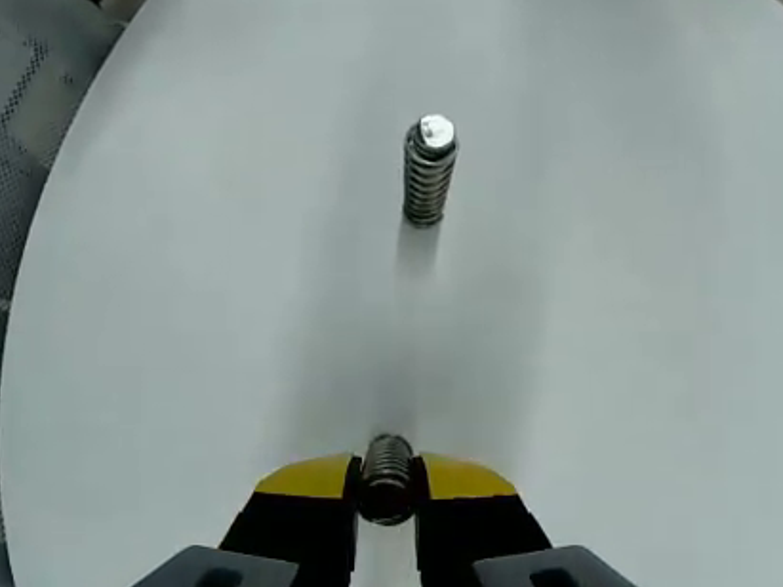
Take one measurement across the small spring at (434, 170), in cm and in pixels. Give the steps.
True size ~ 1.4 cm
Endpoints: (404, 170), (452, 170)
Size in the image = 452 - 404 = 48 px
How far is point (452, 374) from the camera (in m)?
0.14
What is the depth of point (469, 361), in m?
0.15
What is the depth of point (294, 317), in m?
0.15
